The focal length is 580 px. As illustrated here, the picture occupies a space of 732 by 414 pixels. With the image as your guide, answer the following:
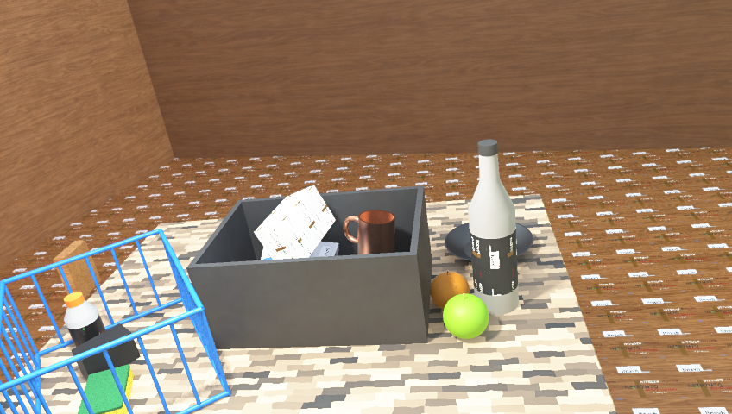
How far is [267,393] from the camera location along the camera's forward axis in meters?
0.899

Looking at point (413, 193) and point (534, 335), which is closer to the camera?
point (534, 335)

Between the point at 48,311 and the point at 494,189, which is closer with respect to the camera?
the point at 494,189

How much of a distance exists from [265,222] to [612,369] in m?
1.579

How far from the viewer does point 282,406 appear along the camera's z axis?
869mm

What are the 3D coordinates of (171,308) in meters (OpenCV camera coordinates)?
(-0.393, 0.205, 1.164)

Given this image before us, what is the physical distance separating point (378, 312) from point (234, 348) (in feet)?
0.899

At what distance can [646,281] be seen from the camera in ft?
8.163

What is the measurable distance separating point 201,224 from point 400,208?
632 mm

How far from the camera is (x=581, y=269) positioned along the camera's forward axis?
263.9cm

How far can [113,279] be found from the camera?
1312 millimetres

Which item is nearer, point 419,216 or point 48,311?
point 419,216

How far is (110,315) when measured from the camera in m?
1.115

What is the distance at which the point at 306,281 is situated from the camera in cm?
92.9

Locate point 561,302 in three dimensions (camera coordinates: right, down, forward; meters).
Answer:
(0.339, 0.165, 0.999)

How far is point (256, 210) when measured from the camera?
117.2cm

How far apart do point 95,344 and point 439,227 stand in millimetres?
733

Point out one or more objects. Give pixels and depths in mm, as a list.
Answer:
- mug (373, 233): 1025 mm
- box (296, 225): 987 mm
- bottle (82, 319): 1010 mm
